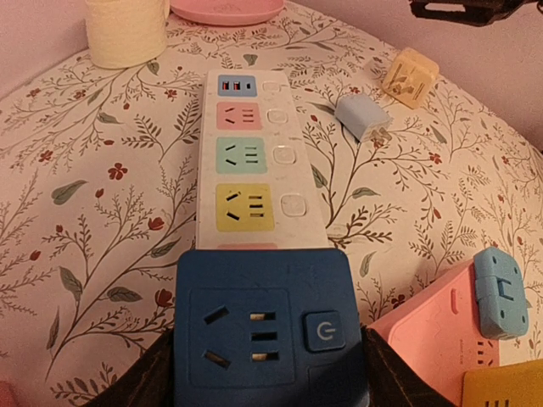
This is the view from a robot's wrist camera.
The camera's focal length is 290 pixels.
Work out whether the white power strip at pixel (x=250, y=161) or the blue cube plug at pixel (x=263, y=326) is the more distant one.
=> the white power strip
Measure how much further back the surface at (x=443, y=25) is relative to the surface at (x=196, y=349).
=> around 328 millimeters
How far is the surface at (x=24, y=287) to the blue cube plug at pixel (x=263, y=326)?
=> around 180 millimeters
